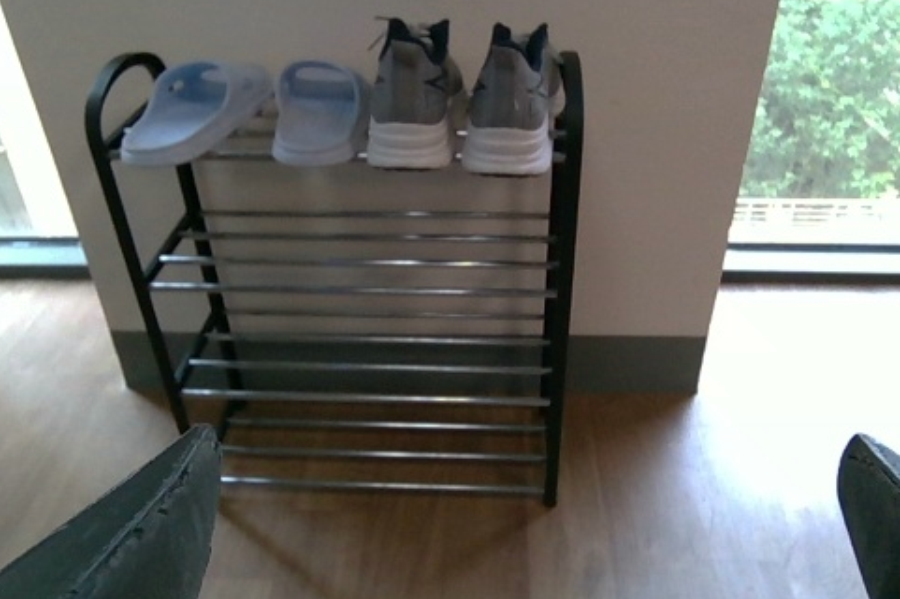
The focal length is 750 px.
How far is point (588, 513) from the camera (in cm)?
101.1
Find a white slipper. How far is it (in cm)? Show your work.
Position in the image: (201, 100)
Opposite edges: (122, 159), (249, 64)
Span in the image = sqrt((249 - 122)**2 + (159 - 64)**2) = 159 px
Real span ~ 16.2 cm
Depth = focal length * real span / span in the image = 750 * 16.2 / 159 = 76.4 cm
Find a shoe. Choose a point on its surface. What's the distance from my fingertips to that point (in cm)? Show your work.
Where the fingertips would meet: at (528, 453), depth ~ 10.0 cm
Shoe: at (517, 98), depth ~ 68.6 cm
Ahead = object depth - fingertip depth = 68.6 - 10.0 = 58.6 cm
Right of the fingertips ~ 3.6 cm
Down from the fingertips ~ -19.5 cm
Straight-line distance = sqrt(ahead**2 + right**2 + down**2) = sqrt(58.6**2 + 3.6**2 + (-19.5)**2) = 61.9 cm
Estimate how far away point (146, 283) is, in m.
0.888
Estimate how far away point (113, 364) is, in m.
1.316
